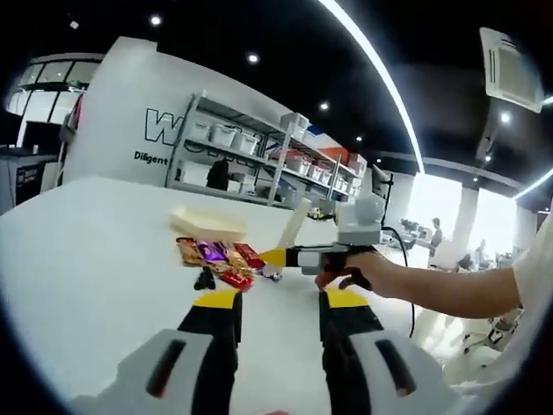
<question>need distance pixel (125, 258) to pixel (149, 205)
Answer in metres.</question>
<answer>0.381 m</answer>
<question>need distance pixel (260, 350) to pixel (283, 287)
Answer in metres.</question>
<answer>0.144 m</answer>
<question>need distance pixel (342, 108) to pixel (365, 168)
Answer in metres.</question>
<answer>2.376 m</answer>
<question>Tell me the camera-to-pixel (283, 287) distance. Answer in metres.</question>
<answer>0.278 m</answer>
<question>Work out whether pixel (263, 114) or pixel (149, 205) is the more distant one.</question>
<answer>pixel (263, 114)</answer>
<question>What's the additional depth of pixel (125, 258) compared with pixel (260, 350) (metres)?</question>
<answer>0.063 m</answer>
